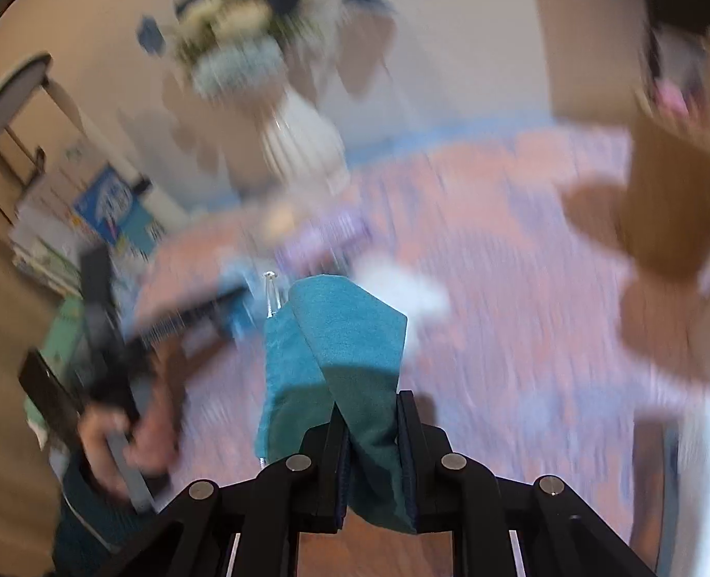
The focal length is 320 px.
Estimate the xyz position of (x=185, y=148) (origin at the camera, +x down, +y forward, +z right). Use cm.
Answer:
(-23.4, 43.5, -27.7)

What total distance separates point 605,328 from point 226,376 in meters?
0.297

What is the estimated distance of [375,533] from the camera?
0.142 metres

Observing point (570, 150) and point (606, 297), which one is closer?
point (606, 297)

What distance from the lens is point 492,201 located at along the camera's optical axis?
252 millimetres

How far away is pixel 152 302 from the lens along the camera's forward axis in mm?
386

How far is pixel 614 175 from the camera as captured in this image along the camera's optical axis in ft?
0.692

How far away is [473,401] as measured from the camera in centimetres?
16.9

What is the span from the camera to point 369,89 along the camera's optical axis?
34.2 cm

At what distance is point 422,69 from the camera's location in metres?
0.307

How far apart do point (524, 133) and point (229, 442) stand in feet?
1.363

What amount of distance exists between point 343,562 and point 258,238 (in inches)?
11.35

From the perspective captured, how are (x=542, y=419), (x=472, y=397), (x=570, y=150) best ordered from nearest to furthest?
(x=542, y=419)
(x=472, y=397)
(x=570, y=150)

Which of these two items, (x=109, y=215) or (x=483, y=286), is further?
(x=109, y=215)

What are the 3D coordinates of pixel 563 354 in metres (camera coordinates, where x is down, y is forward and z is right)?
(0.037, 0.159, 0.125)

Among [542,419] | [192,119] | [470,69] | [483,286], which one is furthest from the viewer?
[192,119]

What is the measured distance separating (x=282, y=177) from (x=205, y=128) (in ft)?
0.660

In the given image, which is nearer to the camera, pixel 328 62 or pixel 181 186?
pixel 328 62

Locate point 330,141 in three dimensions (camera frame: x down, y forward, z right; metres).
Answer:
(-0.164, 0.328, -0.029)

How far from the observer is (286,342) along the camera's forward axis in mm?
144

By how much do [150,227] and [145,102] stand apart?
243 mm

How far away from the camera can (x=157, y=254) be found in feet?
1.448

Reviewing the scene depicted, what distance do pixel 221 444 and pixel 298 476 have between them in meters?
0.197
